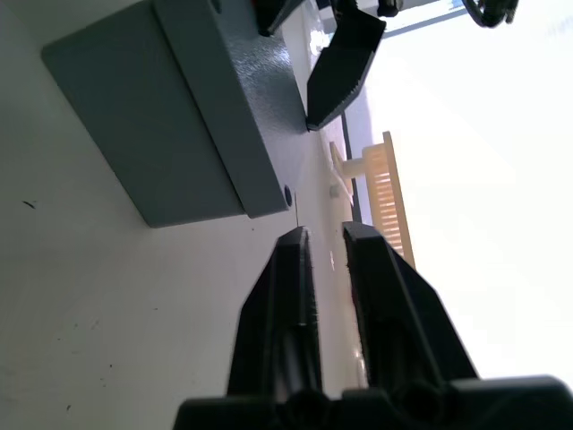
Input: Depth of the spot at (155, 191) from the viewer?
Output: about 4.9in
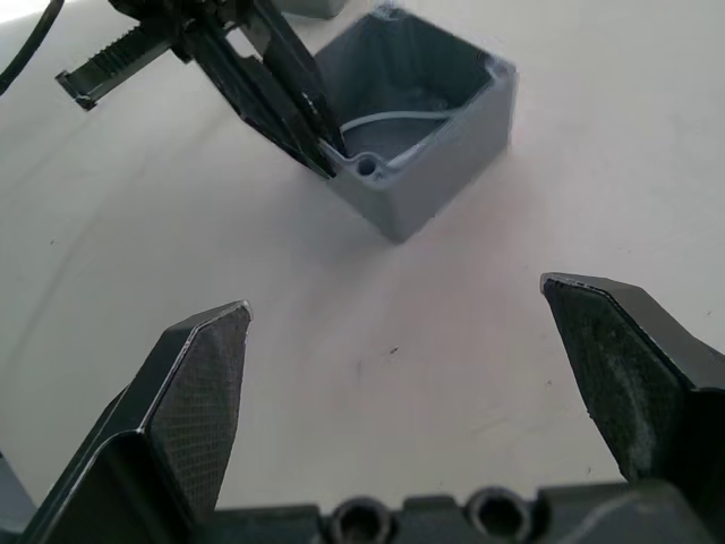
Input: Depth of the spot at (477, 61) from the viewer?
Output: about 6.9in
